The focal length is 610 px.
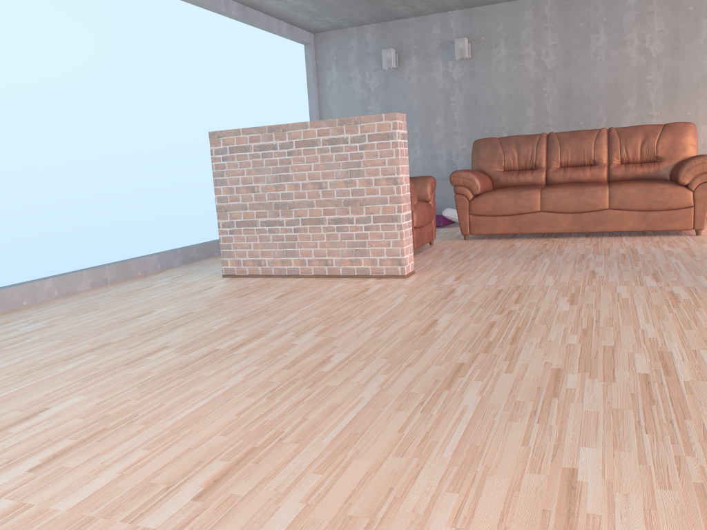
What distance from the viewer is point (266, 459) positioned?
1.56 metres

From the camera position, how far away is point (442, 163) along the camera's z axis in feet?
24.4

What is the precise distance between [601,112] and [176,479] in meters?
6.47

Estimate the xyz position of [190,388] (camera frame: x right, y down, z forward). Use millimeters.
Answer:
(-572, 431, 2144)

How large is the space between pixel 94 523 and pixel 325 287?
2.60 meters

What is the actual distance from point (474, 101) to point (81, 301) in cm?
503

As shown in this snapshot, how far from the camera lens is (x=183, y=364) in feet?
7.95

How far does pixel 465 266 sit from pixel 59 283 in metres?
2.79

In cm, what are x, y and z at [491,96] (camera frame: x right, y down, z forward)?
(160, -195, 711)

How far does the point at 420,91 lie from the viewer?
24.3ft

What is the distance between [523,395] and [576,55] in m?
5.85

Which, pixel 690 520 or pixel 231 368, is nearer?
pixel 690 520

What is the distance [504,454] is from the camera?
151cm

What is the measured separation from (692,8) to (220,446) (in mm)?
6710

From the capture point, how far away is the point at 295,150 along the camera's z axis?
4137mm

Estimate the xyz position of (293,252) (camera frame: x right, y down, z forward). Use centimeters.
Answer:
(-42, -9, 427)

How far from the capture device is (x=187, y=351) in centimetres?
261

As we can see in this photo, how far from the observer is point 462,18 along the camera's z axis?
7.09 metres

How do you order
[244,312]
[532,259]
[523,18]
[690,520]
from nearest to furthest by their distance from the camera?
[690,520], [244,312], [532,259], [523,18]

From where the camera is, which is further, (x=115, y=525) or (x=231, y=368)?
(x=231, y=368)

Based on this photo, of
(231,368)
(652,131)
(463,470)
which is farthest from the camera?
(652,131)

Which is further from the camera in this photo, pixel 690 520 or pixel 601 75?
pixel 601 75

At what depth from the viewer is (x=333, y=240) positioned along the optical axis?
4.14 metres
